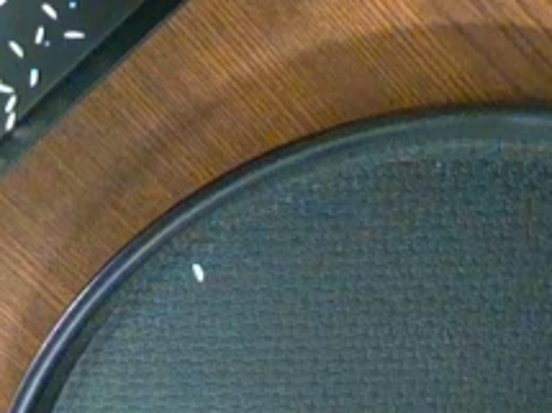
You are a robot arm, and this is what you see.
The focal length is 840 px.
What depth would a depth sensor at the camera report for pixel <234, 116>?
Options: 299 mm | 137 mm
-> 299 mm
In this photo, does pixel <535, 80> lie less than 200 mm from the point the shot was taken from?
Options: Yes | No
-> No
Give me the range from the camera to the black rectangular tray near <111, 34>.
Options: 130 mm | 286 mm | 59 mm
-> 286 mm
Determine whether pixel <21, 306> is located at a distance greater than 600 mm from the camera.
Options: Yes | No
-> No
I want to know how far pixel <437, 39> is from the black rectangular tray near <111, 34>.
Options: 28 mm | 235 mm | 56 mm | 115 mm
-> 115 mm
What depth does the camera see pixel <437, 39> at?
Options: 303 mm | 156 mm
-> 303 mm
